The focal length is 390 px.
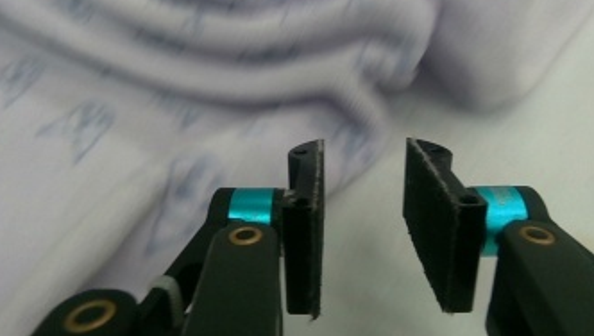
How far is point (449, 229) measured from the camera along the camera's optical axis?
7.2 centimetres

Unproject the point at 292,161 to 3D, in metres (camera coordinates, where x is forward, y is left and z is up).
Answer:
(0.094, 0.001, 0.002)

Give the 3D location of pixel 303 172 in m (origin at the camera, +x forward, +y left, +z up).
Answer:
(0.086, -0.002, -0.001)

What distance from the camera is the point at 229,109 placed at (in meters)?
0.17

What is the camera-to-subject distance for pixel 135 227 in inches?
5.52

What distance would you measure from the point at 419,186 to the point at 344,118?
0.07 meters

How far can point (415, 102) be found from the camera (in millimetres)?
157

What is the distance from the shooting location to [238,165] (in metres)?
0.15

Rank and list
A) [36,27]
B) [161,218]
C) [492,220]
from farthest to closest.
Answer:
[36,27] → [161,218] → [492,220]

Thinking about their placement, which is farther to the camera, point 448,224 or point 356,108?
point 356,108

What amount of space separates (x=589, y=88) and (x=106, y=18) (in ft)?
0.76

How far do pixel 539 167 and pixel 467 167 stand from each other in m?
0.03

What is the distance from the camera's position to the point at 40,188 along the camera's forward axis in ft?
0.50

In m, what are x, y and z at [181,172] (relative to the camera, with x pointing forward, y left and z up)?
(0.151, 0.043, -0.002)

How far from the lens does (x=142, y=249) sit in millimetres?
135

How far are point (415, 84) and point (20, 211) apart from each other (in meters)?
0.16

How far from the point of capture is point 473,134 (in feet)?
0.48

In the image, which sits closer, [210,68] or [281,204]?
[281,204]

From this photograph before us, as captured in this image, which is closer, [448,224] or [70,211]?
[448,224]

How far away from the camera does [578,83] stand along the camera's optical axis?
6.05 inches

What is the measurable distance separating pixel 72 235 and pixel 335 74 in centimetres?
11.4

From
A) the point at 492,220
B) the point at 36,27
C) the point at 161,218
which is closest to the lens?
the point at 492,220

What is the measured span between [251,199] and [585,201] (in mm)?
118
